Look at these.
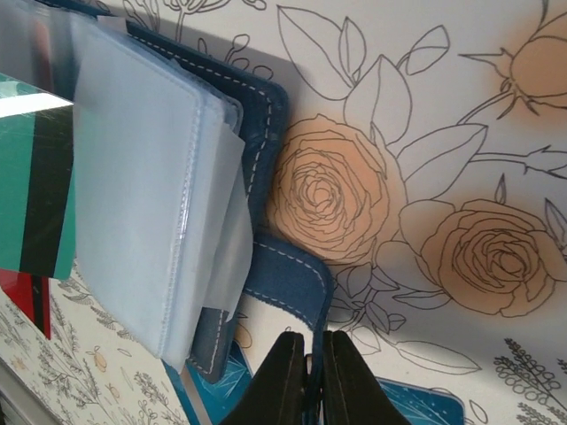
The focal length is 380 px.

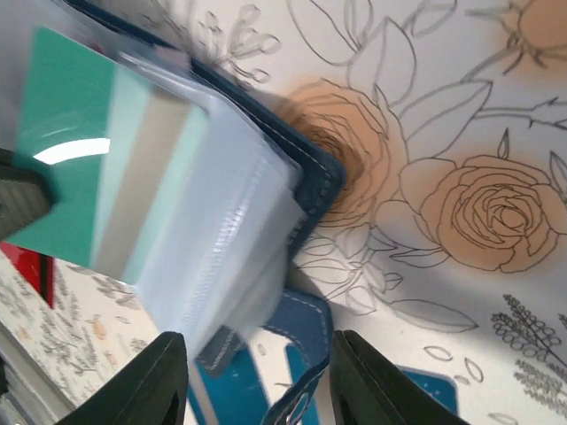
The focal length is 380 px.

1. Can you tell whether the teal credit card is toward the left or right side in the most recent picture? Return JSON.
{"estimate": "left"}
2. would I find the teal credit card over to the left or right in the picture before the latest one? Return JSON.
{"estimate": "left"}
